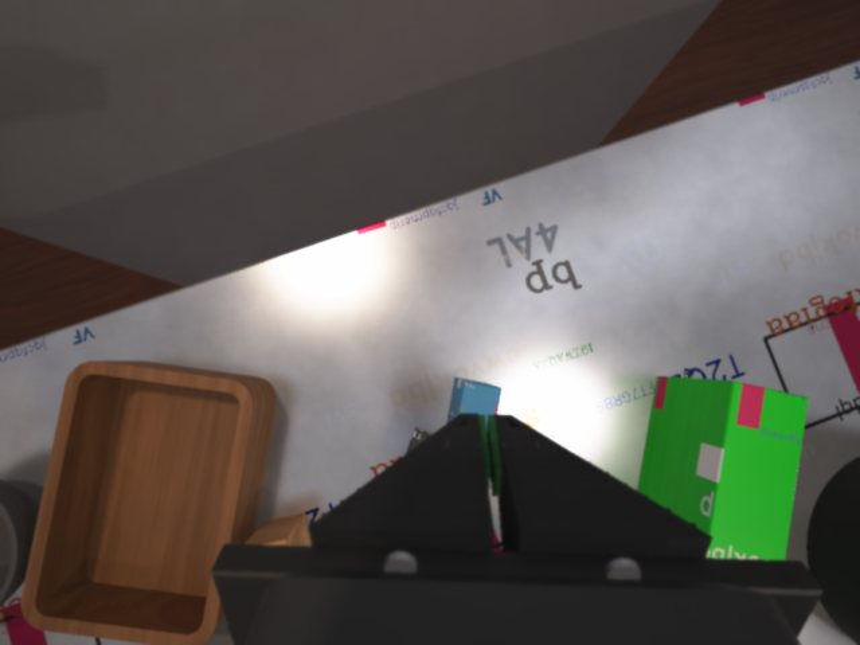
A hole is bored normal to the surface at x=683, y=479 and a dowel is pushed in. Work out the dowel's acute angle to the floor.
0°
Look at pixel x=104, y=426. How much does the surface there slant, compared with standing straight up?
0°
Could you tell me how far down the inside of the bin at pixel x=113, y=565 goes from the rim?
4 centimetres
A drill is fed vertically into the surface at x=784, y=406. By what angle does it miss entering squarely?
0°
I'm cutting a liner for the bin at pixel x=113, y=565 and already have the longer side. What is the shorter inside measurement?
9 centimetres
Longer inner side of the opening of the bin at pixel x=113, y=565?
13 centimetres
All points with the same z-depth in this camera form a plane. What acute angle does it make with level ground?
5°
